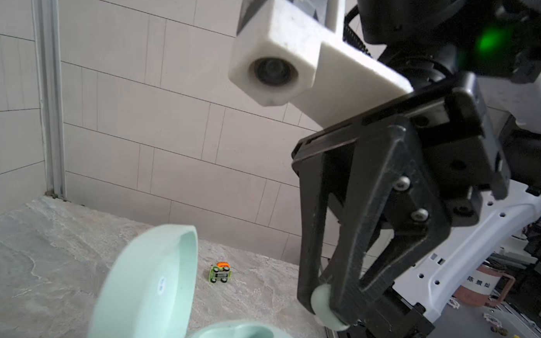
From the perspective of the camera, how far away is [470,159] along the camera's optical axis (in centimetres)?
13.8

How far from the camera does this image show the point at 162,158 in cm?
65.7

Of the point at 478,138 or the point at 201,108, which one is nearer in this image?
the point at 478,138

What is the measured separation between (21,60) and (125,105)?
212mm

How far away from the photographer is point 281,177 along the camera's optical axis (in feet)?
2.189

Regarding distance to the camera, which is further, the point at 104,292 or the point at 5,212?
the point at 5,212

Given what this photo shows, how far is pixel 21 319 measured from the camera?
323mm

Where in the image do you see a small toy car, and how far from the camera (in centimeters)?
(220, 273), 51.1 centimeters

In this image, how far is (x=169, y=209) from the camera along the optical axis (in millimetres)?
695

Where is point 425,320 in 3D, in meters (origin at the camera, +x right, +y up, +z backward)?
(0.208, -0.194, -0.353)

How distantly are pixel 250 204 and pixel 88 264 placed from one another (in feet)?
1.270

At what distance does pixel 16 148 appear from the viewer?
0.547 metres

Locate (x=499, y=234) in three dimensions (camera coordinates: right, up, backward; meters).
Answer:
(0.296, -0.082, -0.364)

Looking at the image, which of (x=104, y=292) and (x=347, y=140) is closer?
(x=104, y=292)

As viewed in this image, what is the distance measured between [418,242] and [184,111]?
586 mm

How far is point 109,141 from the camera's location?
0.647 m

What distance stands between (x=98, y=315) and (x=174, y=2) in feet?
2.125

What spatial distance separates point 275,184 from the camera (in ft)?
2.206
